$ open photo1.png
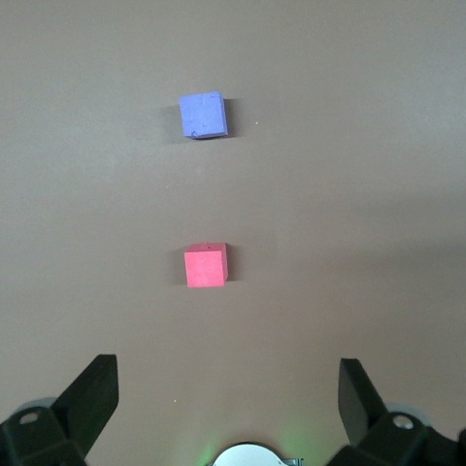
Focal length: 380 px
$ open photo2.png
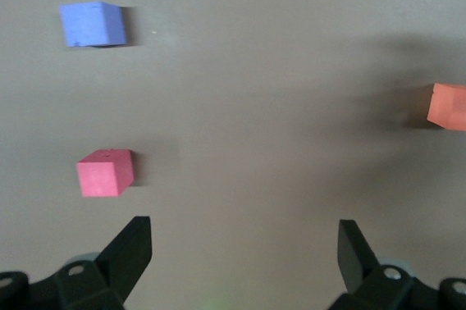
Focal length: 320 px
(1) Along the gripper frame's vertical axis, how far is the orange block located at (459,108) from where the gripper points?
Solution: up by 0.049 metres
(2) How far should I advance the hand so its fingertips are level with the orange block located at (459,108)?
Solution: 0.305 metres
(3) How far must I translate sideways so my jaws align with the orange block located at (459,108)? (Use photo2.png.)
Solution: right by 0.296 metres
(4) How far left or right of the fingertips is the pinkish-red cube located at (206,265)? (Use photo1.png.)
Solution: left by 0.065 metres
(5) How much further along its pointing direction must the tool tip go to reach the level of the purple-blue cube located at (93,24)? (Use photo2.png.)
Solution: 0.303 metres
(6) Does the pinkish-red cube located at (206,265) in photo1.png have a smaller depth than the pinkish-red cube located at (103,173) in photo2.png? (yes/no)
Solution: no
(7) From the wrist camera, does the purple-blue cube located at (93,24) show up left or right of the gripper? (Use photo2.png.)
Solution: left
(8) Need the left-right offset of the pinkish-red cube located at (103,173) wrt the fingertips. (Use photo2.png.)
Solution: left by 0.247 metres
